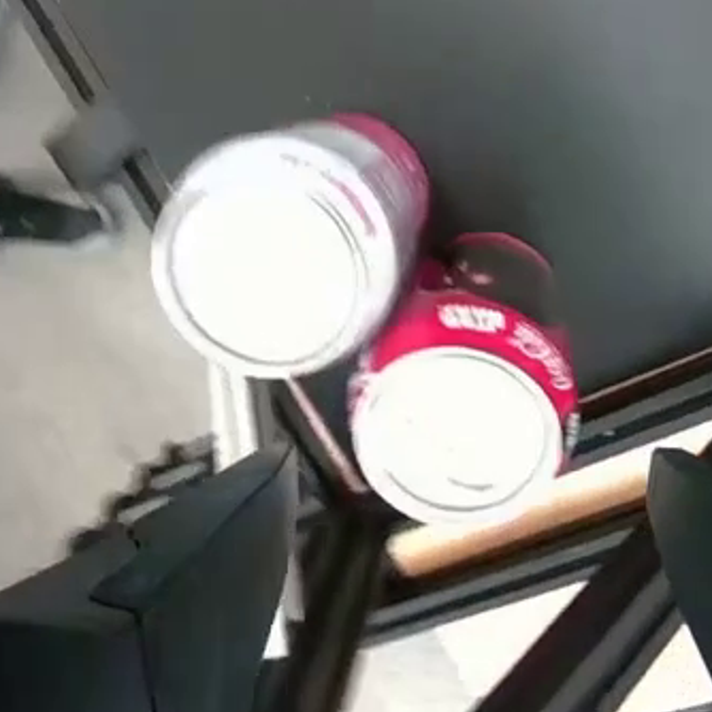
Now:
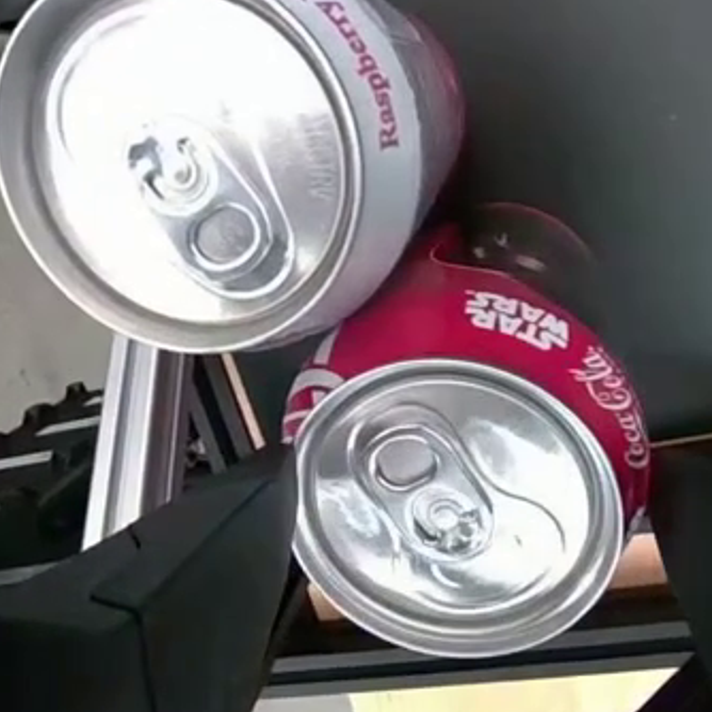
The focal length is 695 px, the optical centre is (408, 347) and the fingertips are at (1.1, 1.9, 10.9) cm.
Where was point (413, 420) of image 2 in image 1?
[422, 386]
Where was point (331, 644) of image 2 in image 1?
[416, 590]
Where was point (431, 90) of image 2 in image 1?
[394, 187]
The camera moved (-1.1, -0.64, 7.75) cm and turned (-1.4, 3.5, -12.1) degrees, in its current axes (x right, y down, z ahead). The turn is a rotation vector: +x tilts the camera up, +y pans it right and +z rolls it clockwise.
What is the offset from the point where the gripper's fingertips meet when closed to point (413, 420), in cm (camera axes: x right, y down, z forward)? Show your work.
Same point in image 1: (422, 386)
Lens distortion: small
Corrected for the turn = (422, 386) rotated by (1.4, -3.5, 12.1) degrees = (373, 367)
Shift in y = 367 - 420 = -53 px
Pixels from centre = 367 - 347 = 20 px
Depth = (focal length * move down - pixels from centre * move ahead) / shift = (695 * (-0.64) - 20 * 7.75) / (-53) = (-444.8 - 155) / (-53) = -599.8 / (-53) = 11.3 cm
Right of the camera = (x - centre x) * depth / focal length = (413 - 408) * 11.3 / 695 = 0.1 cm
Down from the camera = (y - centre y) * depth / focal length = (420 - 347) * 11.3 / 695 = 1.2 cm
From the fingertips = (right, down, depth) - fingertips = (0.1, 1.2, 11.3) - (1.1, 1.9, 10.9) = (-1.0, -0.7, 0.4) cm
Between the fingers? maybe
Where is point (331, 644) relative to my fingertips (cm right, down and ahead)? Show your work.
Same point in image 1: (416, 590)
Lens distortion: small
Corrected for the turn = (416, 590) rotated by (1.4, -3.5, 12.1) degrees = (325, 564)
Shift in y = 564 - 644 = -80 px
Pixels from centre = 564 - 347 = 217 px
Depth = (focal length * move down - pixels from centre * move ahead) / shift = (695 * (-0.64) - 217 * 7.75) / (-80) = (-444.8 - 1681.75) / (-80) = -2126.55 / (-80) = 26.6 cm
Right of the camera = (x - centre x) * depth / focal length = (331 - 408) * 26.6 / 695 = -2.9 cm
Down from the camera = (y - centre y) * depth / focal length = (644 - 347) * 26.6 / 695 = 11.4 cm
From the fingertips = (right, down, depth) - fingertips = (-2.9, 11.4, 26.6) - (1.1, 1.9, 10.9) = (-4.0, 9.5, 15.7) cm
Between the fingers? no
